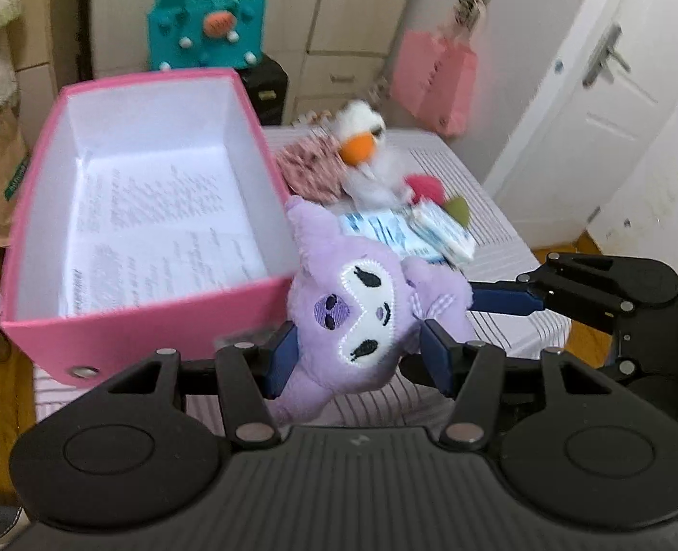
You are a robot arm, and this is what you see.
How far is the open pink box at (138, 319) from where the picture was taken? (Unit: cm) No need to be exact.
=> 17 centimeters
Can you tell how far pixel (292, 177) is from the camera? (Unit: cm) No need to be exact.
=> 39 centimeters
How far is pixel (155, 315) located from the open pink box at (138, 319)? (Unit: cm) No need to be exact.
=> 1 centimeter
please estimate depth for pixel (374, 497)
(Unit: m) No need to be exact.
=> 0.05 meters
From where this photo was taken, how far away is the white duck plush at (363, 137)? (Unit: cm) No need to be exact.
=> 42 centimeters
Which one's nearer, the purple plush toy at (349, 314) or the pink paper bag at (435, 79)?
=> the purple plush toy
